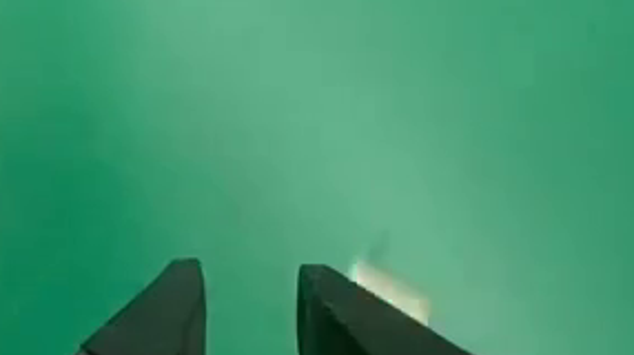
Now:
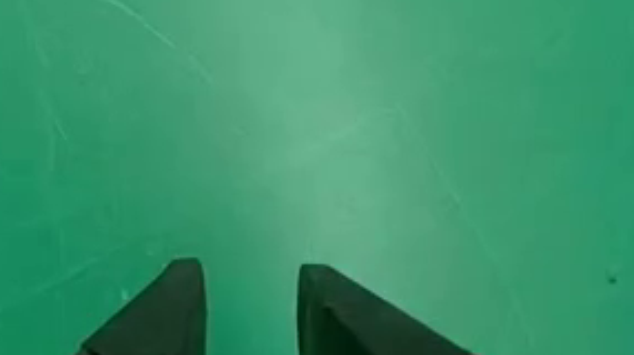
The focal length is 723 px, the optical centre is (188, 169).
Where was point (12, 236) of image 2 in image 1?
[114, 177]
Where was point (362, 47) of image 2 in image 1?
[302, 11]
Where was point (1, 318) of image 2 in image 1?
[118, 225]
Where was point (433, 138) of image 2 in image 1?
[360, 49]
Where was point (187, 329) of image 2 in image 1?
on the gripper
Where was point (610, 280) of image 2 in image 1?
[498, 98]
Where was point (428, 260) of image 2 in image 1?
[376, 118]
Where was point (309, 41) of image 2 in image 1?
[268, 17]
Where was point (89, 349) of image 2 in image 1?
on the gripper
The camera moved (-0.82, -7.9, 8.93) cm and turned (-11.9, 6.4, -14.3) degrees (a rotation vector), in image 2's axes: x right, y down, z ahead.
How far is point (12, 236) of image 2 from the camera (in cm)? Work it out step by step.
In image 1: (114, 177)
Lens distortion: small
With the camera's turn undone = (114, 177) rotated by (11.9, -6.4, 14.3) degrees = (49, -5)
Parallax in y = -5 − 236 = -241 px
Pixels from centre = -5 − 169 = -174 px
Depth = (focal length × move down − pixels from centre × move ahead) / parallax = (723 × (-7.9) − (-174) × 8.93) / (-241) = (-5711.7 − (-1553.82)) / (-241) = -4157.88 / (-241) = 17.3 cm
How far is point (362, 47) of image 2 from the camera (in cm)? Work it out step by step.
In image 1: (302, 11)
Lens distortion: small
With the camera's turn undone = (302, 11) rotated by (11.9, -6.4, 14.3) degrees = (282, -125)
Parallax in y = -125 − 47 = -172 px
Pixels from centre = -125 − 169 = -294 px
Depth = (focal length × move down − pixels from centre × move ahead) / parallax = (723 × (-7.9) − (-294) × 8.93) / (-172) = (-5711.7 − (-2625.42)) / (-172) = -3086.28 / (-172) = 17.9 cm
